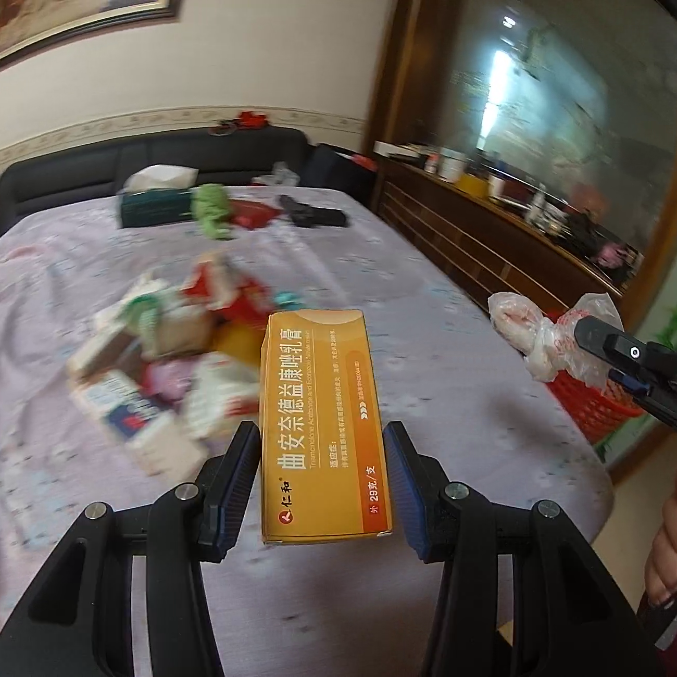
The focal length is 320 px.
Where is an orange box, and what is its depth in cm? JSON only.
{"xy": [322, 473], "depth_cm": 10.6}
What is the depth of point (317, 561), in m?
0.16
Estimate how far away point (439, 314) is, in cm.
39.3
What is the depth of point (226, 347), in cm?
24.5
